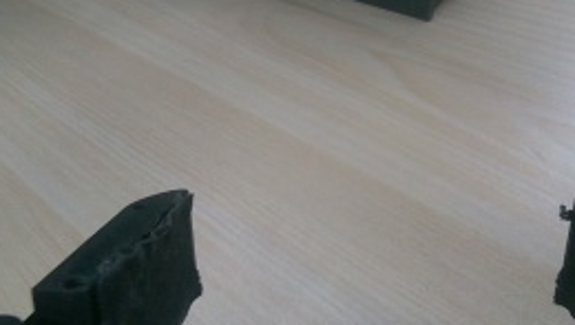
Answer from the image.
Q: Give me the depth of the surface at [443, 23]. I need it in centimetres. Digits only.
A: 24.7
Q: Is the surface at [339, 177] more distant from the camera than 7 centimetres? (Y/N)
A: Y
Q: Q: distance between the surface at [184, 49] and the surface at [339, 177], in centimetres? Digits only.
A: 12.6
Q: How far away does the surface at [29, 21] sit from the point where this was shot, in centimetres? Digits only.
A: 30.1
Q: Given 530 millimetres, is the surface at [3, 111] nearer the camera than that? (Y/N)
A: Y
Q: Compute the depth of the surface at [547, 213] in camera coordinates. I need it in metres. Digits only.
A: 0.151
